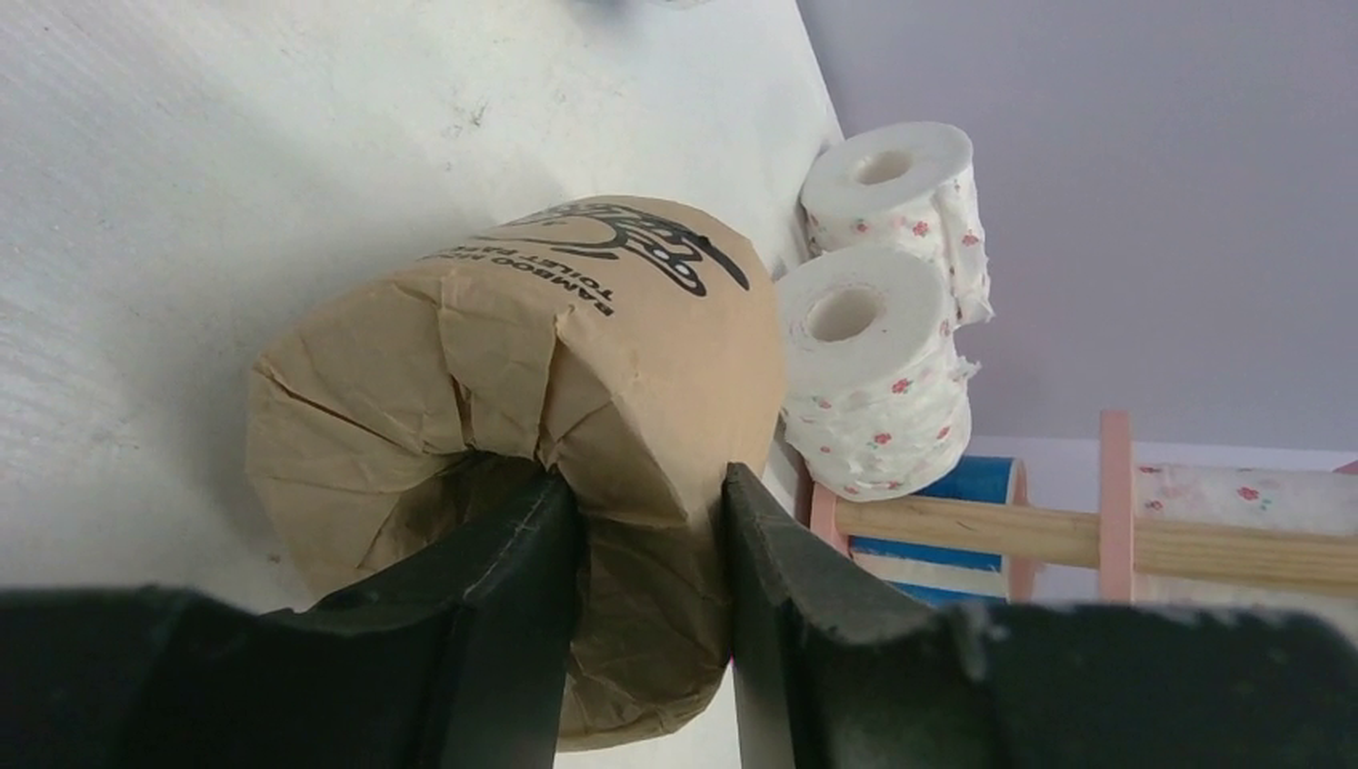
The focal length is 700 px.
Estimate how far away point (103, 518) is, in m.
0.142
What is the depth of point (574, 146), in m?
0.268
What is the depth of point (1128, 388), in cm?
77.1
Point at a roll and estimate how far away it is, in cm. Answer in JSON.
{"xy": [889, 191], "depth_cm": 43.4}
